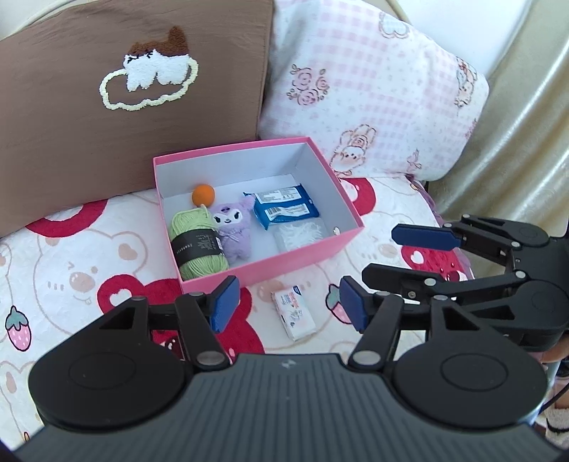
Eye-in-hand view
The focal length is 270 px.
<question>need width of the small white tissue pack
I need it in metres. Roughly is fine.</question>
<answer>~0.05 m</answer>
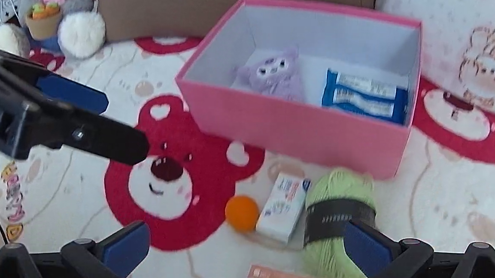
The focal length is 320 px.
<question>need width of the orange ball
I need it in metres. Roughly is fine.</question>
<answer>~0.04 m</answer>
